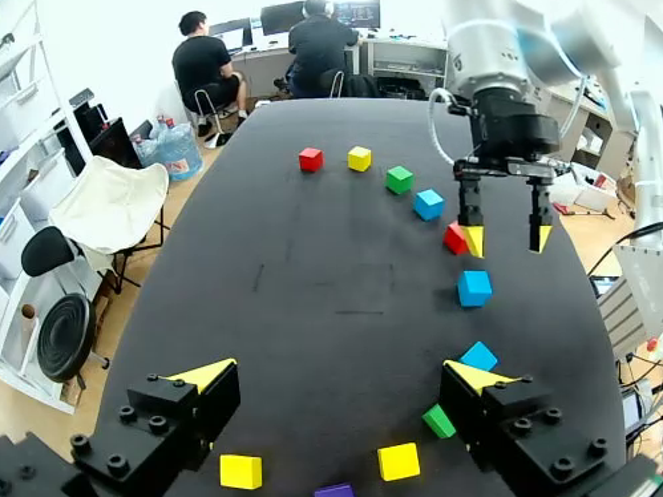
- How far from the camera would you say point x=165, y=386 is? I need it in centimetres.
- About 6.7 cm
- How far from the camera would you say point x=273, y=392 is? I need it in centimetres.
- About 24.9 cm
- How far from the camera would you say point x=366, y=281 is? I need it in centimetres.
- About 33.2 cm
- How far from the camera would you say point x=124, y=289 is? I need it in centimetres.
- About 125.0 cm
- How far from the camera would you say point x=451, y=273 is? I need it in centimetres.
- About 33.1 cm
